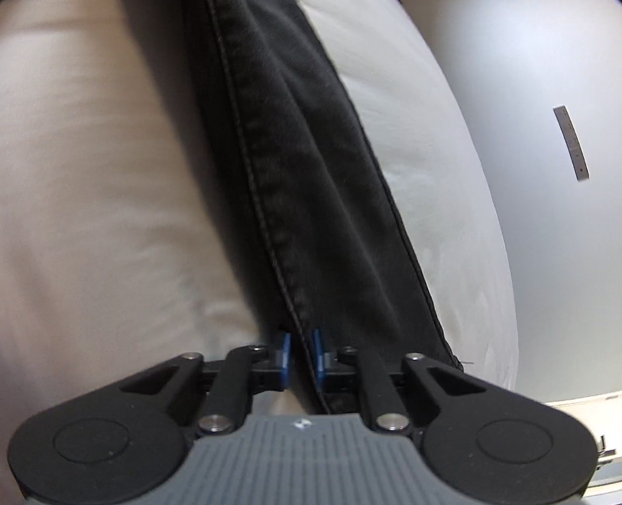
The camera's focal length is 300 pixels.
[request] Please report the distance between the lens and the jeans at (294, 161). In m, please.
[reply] 0.154
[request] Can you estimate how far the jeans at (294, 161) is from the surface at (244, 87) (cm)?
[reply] 4.7
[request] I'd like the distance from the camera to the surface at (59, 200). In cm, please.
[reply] 8.2
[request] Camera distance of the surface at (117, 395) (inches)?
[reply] 2.2
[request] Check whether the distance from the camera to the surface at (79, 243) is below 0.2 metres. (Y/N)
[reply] Y.
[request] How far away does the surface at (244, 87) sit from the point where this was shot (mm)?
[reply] 134
